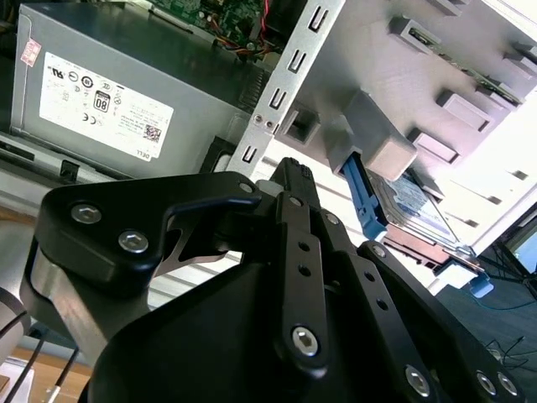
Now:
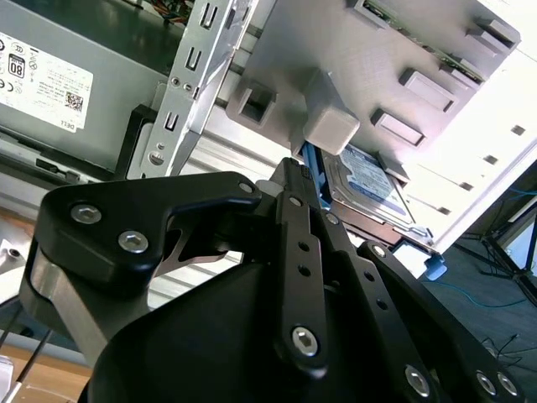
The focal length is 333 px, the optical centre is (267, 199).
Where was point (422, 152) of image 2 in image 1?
[455, 168]
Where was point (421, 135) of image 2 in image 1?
[455, 153]
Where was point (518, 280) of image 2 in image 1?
[529, 284]
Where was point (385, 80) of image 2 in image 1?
[423, 101]
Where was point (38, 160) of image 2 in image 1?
hidden
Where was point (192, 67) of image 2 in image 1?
[275, 106]
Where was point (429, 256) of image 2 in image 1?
[475, 275]
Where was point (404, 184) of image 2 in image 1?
[440, 200]
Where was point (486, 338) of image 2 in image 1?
[492, 340]
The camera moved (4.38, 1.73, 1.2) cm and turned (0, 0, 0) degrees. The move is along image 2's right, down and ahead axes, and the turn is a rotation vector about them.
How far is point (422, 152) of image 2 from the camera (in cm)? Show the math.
Match in image 1: (455, 168)
Lens distortion: small
Without the rotation = (455, 168) rotated by (0, 0, 0) degrees = (455, 168)
Parallax in x = 455 - 422 = 33 px
Pixels from centre = 455 - 267 = 188 px
Depth = (focal length * move right - pixels from centre * move ahead) / parallax = (333 * 4.38 - 188 * 1.2) / 33 = (1458.54 - 225.6) / 33 = 1232.94 / 33 = 37.4 cm
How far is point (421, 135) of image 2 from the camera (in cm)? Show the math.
Match in image 1: (455, 153)
Lens distortion: small
Without the rotation = (455, 153) rotated by (0, 0, 0) degrees = (455, 153)
Parallax in x = 455 - 421 = 34 px
Pixels from centre = 455 - 267 = 188 px
Depth = (focal length * move right - pixels from centre * move ahead) / parallax = (333 * 4.38 - 188 * 1.2) / 34 = (1458.54 - 225.6) / 34 = 1232.94 / 34 = 36.3 cm
